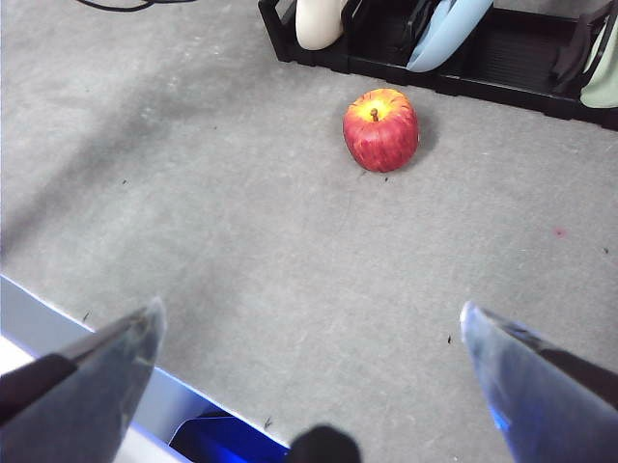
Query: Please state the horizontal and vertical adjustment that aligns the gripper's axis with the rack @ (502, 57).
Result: right 7.7 in, up 3.0 in
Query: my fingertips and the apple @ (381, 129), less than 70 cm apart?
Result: yes
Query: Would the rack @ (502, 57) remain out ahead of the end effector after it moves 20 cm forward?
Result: yes
